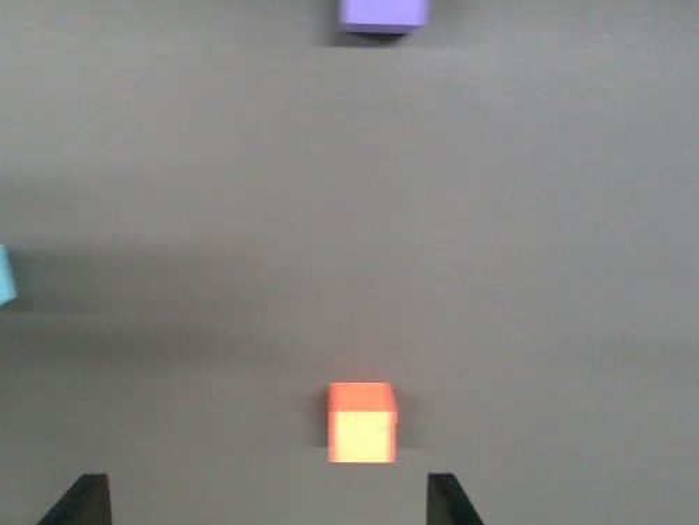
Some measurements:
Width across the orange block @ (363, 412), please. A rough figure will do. About 7 cm.
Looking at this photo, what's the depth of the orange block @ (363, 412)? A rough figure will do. It's roughly 55 cm from the lens.
